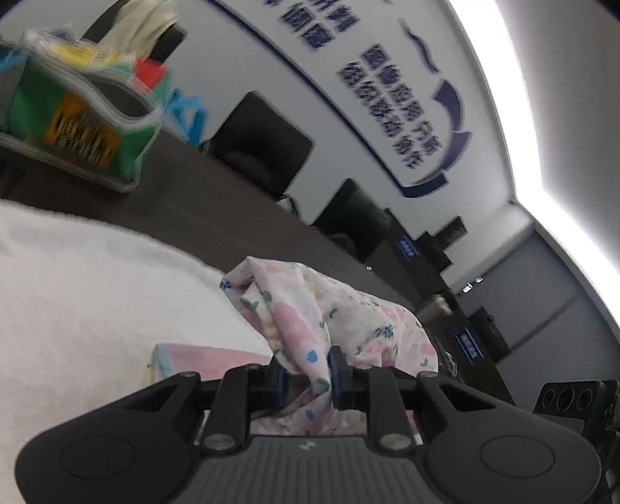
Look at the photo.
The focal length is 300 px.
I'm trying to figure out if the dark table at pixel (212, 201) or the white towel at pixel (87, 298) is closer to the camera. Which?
white towel
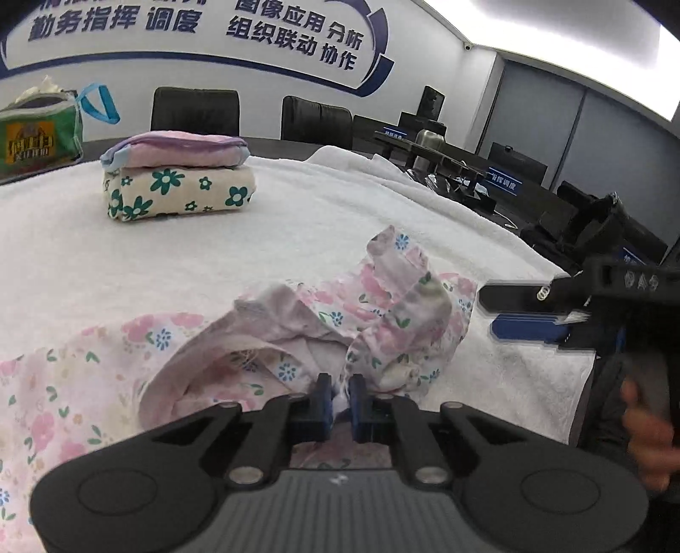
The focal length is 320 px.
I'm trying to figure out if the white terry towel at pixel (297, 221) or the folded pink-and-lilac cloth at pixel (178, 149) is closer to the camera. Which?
folded pink-and-lilac cloth
